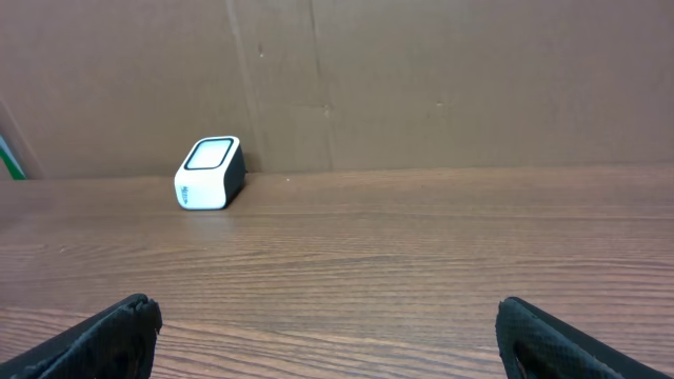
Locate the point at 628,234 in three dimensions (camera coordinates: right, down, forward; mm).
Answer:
(337, 53, 388)

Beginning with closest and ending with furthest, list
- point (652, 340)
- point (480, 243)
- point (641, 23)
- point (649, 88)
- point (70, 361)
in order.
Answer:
point (70, 361) < point (652, 340) < point (480, 243) < point (641, 23) < point (649, 88)

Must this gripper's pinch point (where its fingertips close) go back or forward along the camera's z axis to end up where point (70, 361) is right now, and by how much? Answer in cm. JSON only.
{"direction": "back", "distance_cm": 3.0}

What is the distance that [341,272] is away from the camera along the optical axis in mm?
389

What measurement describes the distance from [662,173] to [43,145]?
1223 mm

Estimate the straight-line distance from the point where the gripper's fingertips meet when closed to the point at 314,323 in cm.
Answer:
25.0

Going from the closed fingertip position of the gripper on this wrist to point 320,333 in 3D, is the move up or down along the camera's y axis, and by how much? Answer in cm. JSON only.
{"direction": "down", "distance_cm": 9.9}

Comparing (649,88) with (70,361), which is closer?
(70,361)

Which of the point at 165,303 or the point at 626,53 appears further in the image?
the point at 626,53

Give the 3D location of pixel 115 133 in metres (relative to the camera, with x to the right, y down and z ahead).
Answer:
(-0.478, -0.120, 0.741)

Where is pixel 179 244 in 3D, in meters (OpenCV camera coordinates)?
(-0.219, 0.080, 0.482)

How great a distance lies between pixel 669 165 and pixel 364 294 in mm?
533

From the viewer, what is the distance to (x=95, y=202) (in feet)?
2.147

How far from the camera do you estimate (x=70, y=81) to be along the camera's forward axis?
0.708 meters

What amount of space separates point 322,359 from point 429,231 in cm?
22.0

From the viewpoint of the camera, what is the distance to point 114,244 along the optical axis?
1.655 feet

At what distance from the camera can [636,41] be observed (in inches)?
18.52

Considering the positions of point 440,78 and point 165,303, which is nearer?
point 165,303

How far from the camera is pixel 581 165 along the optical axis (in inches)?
21.86

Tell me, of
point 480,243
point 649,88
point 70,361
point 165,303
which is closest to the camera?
point 70,361

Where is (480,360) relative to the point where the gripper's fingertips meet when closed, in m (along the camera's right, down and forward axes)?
(0.118, 0.103, 0.176)

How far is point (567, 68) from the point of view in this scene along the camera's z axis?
0.502 metres

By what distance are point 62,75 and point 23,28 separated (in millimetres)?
101

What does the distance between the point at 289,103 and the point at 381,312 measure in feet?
1.370

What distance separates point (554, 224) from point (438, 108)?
0.251 m

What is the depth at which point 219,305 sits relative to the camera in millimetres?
363

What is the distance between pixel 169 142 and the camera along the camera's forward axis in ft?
2.355
